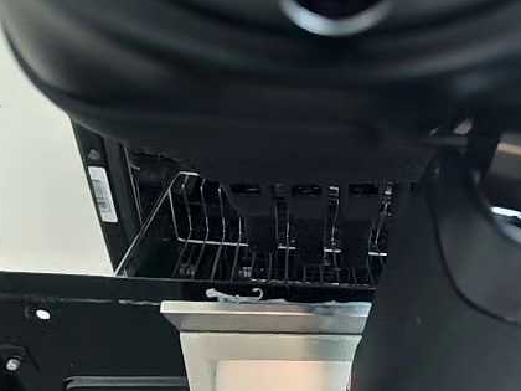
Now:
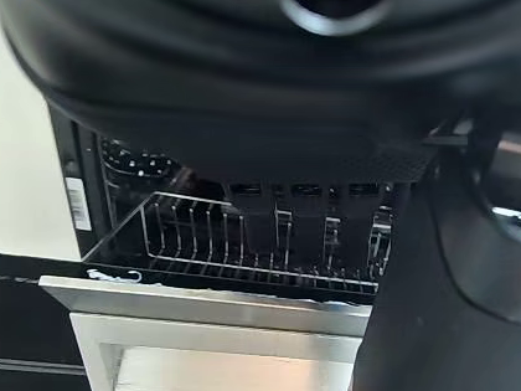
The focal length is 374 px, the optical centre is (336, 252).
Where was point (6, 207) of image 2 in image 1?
[21, 200]
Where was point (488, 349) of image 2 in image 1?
on the gripper
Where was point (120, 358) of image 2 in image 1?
[214, 368]
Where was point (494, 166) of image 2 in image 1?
on the gripper
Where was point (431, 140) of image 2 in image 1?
on the gripper
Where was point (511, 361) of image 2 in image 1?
on the gripper
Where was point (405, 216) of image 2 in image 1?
on the gripper
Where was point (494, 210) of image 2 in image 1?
on the gripper
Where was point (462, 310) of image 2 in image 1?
on the gripper
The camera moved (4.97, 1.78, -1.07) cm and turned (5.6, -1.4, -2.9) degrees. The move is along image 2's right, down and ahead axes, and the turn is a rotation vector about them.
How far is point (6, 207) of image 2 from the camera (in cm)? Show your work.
Same point in image 1: (21, 200)
Lens distortion: small
With the camera's turn undone = (21, 200) rotated by (-5.6, 1.4, 2.9) degrees = (42, 222)
Disparity in x = 42 - 6 = 36 px
Pixels from centre = 42 - 336 = -294 px
Depth = (focal length * move right - pixels from centre * move ahead) / disparity = (374 * 4.97 - (-294) * (-1.07)) / 36 = (1858.78 - 314.58) / 36 = 1544.2 / 36 = 42.9 cm
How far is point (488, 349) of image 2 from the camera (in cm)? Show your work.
Same point in image 1: it moves with the camera, so can't triangulate
Depth by eye: about 6.4 cm
